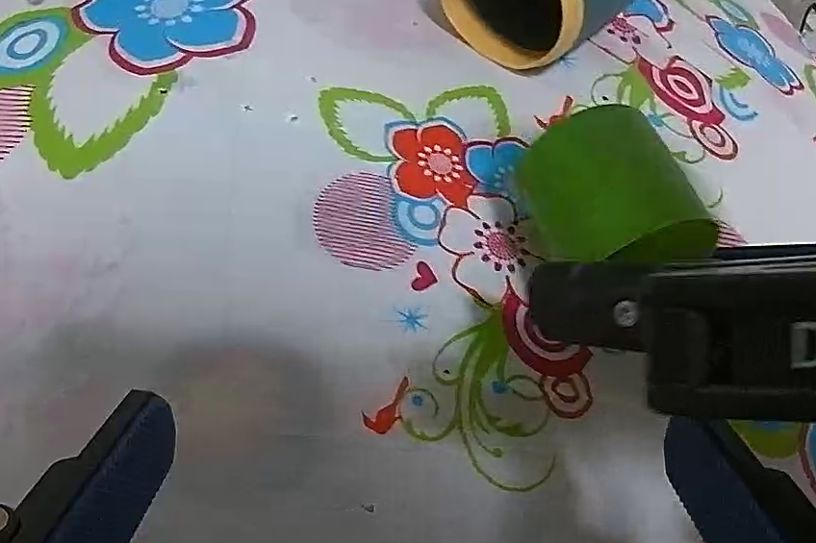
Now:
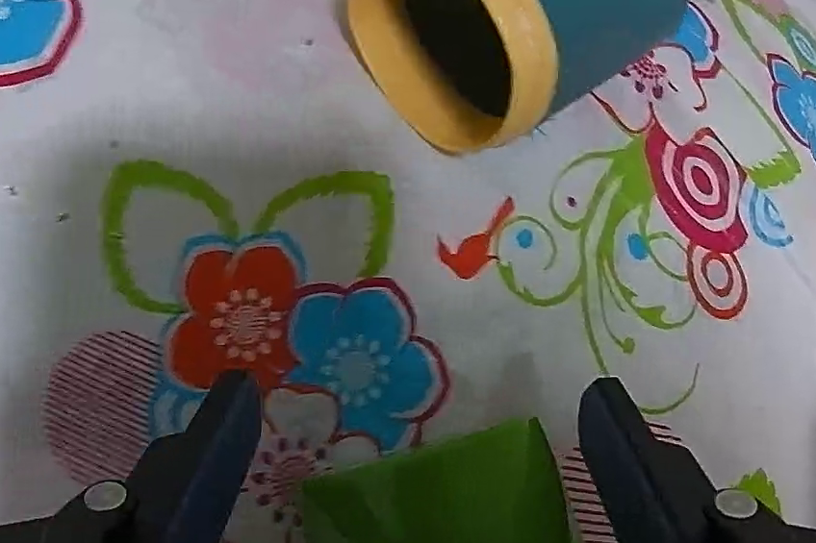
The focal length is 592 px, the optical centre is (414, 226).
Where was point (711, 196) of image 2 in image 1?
[692, 94]
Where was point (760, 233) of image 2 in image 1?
[733, 113]
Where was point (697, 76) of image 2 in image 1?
[658, 30]
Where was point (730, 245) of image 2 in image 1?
[715, 120]
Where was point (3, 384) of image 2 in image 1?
[275, 215]
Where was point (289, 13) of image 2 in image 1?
[395, 11]
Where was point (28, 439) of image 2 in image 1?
[304, 245]
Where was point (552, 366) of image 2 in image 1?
hidden
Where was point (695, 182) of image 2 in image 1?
[678, 87]
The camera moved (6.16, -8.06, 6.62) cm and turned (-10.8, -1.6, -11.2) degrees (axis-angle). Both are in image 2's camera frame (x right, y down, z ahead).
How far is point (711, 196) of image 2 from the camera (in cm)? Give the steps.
Same point in image 1: (692, 94)
Lens distortion: too large to triangulate
Depth ≈ 20.1 cm
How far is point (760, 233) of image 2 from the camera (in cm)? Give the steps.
Same point in image 1: (733, 113)
Lens distortion: too large to triangulate
Depth ≈ 20.2 cm
